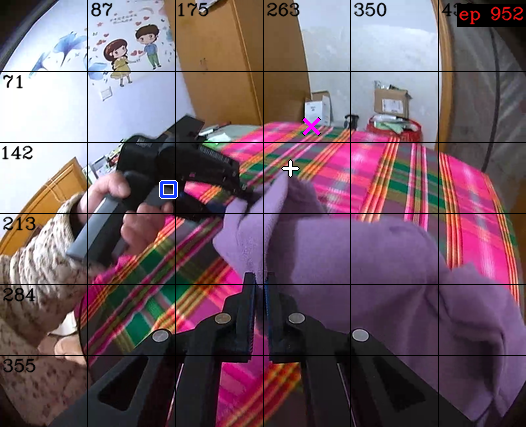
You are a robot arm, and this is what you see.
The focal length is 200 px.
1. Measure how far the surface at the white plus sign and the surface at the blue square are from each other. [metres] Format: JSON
{"value_m": 0.251}
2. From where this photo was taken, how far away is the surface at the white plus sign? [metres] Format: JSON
{"value_m": 0.381}
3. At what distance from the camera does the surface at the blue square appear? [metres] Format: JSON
{"value_m": 0.199}
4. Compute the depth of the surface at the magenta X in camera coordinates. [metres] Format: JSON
{"value_m": 0.547}
